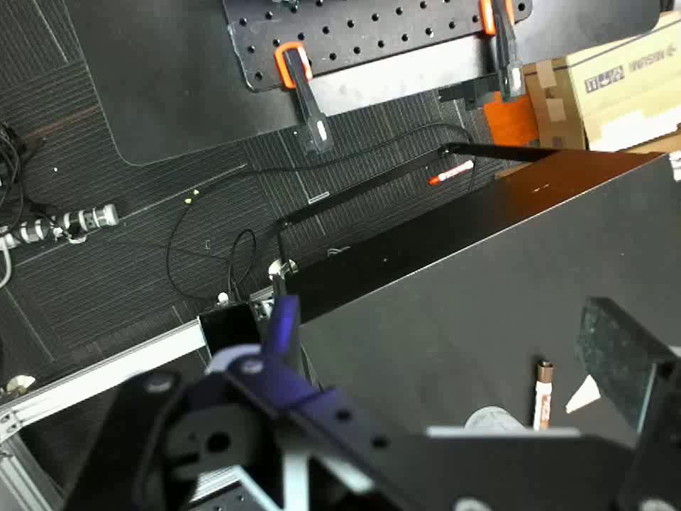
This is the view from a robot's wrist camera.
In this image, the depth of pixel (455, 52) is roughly 53 centimeters.
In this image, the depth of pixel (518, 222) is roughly 62 centimeters.
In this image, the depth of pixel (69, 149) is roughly 119 centimeters.
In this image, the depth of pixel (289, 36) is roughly 49 centimeters.
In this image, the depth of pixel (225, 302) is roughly 114 centimeters.
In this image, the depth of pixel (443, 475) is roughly 8 centimeters.
